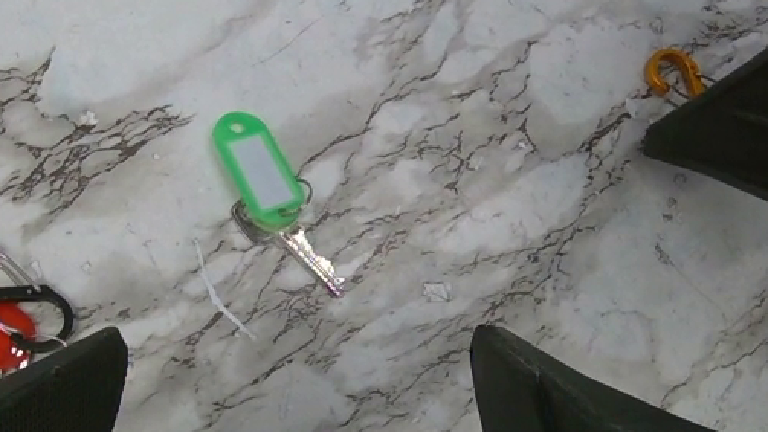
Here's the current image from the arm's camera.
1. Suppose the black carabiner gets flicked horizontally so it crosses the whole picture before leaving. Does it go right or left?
Right.
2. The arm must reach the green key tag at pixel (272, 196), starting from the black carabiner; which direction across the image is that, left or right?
Right.
